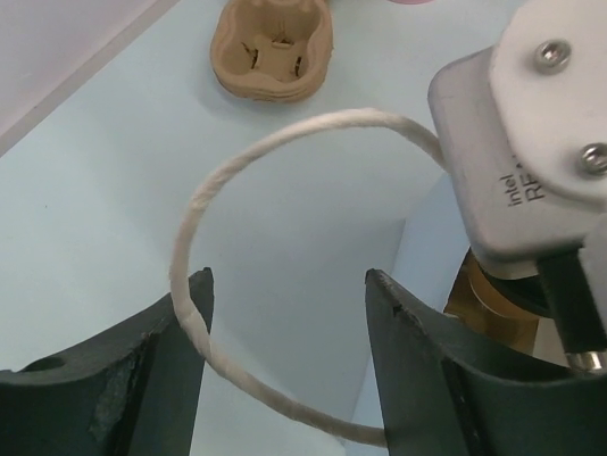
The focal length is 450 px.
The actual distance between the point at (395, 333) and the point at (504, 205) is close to 4.6 cm.
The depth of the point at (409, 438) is 9.7 cm.
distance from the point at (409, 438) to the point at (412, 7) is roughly 47.1 cm
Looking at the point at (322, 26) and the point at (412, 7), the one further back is the point at (412, 7).
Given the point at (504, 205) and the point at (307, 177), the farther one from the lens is the point at (307, 177).
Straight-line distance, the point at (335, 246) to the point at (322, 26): 19.8 cm.
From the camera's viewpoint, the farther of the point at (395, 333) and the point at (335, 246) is the point at (335, 246).
